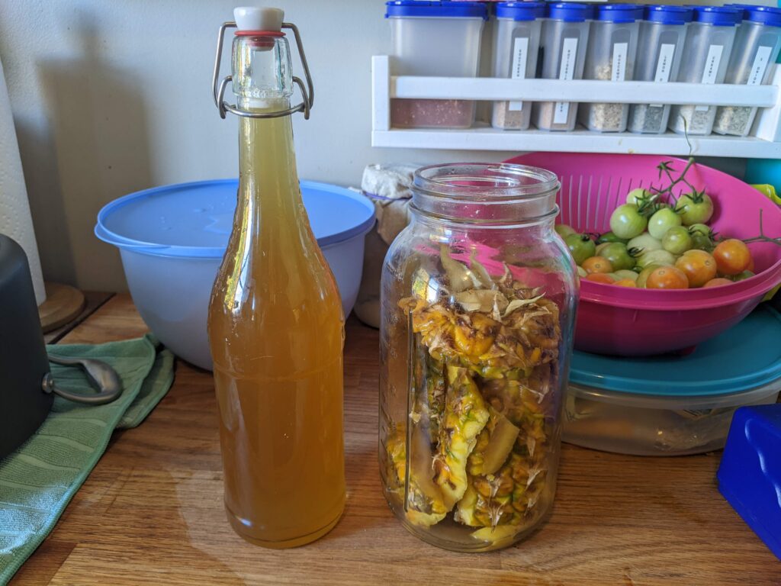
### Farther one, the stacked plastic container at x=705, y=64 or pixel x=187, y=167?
pixel x=187, y=167

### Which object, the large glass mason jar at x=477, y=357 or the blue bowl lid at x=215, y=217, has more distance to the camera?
the blue bowl lid

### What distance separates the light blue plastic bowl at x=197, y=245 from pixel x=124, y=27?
0.286 m

